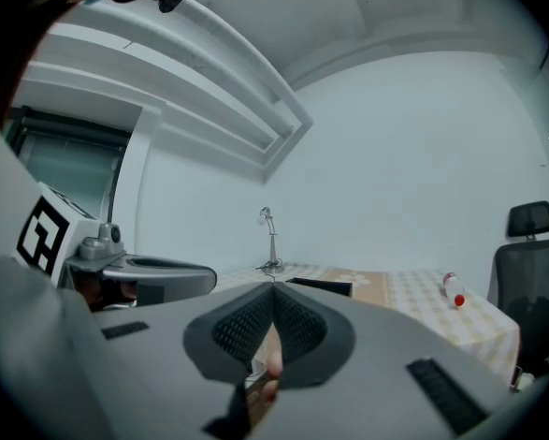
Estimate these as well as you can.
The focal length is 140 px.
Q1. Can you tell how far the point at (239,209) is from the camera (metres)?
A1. 1.043

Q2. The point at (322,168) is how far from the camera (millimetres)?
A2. 950

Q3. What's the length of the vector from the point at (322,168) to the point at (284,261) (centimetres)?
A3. 75.8

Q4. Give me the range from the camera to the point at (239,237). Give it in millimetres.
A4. 1020

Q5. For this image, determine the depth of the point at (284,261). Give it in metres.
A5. 1.092

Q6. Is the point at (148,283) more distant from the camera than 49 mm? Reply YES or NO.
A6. YES.

